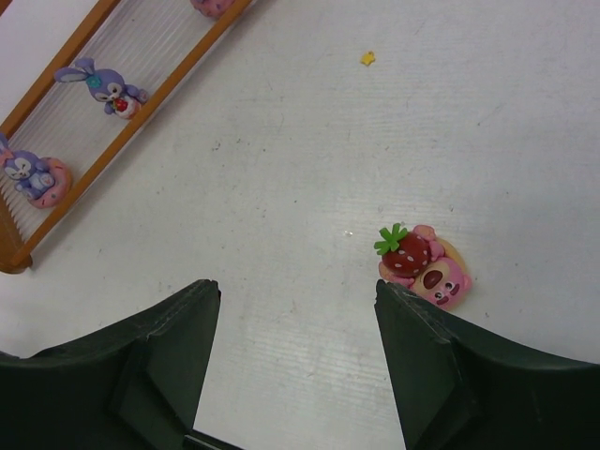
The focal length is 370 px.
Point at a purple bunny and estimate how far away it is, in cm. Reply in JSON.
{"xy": [122, 98], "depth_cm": 39.3}
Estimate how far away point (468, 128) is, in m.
0.283
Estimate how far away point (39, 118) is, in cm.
47.6
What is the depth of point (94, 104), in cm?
44.5
